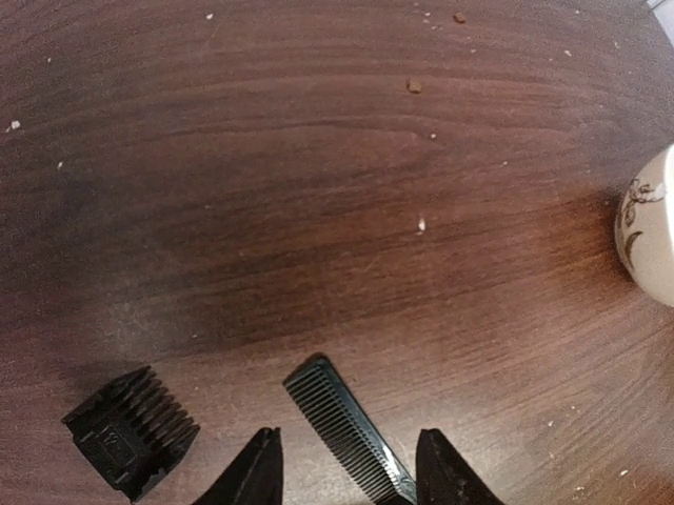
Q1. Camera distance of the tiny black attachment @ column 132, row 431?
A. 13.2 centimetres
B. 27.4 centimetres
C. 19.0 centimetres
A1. A.

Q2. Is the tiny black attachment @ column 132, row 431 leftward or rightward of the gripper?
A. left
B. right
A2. A.

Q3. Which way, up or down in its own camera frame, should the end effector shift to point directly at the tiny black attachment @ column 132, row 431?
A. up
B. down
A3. B.

